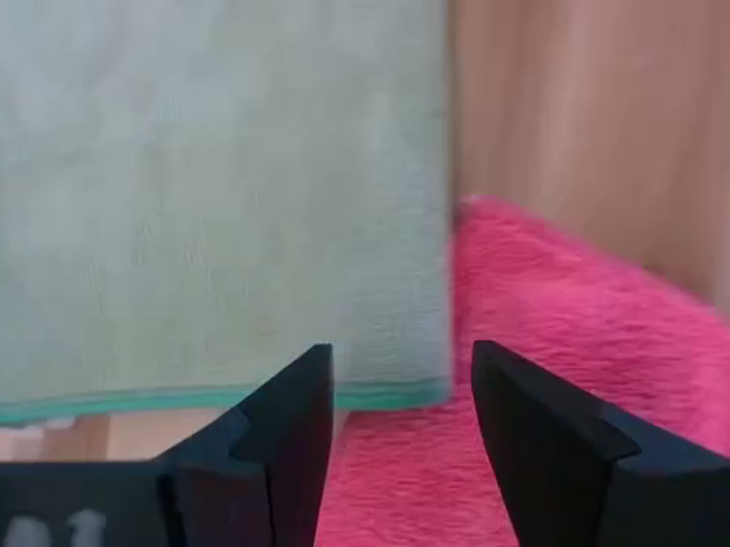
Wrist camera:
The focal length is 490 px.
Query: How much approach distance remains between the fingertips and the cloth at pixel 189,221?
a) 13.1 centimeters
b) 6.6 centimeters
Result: b
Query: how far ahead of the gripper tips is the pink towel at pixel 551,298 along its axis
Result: 2.1 centimeters
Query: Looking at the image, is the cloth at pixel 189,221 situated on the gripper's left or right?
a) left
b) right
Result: a
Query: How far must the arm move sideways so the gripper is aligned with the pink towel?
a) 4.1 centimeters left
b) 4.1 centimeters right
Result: b
